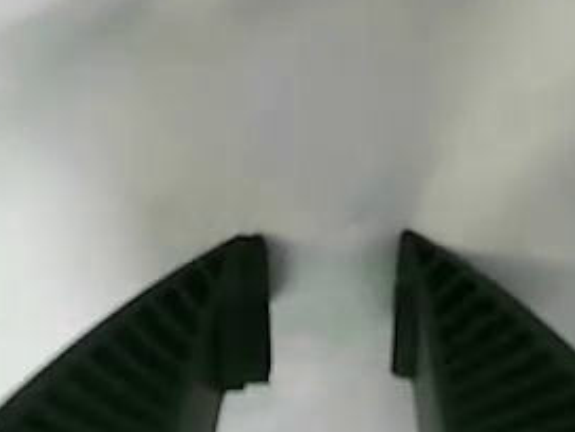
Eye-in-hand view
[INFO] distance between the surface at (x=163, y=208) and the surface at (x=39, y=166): 2 cm
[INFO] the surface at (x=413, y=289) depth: 13 cm
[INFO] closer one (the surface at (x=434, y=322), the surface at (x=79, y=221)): the surface at (x=434, y=322)
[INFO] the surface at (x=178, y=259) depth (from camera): 15 cm
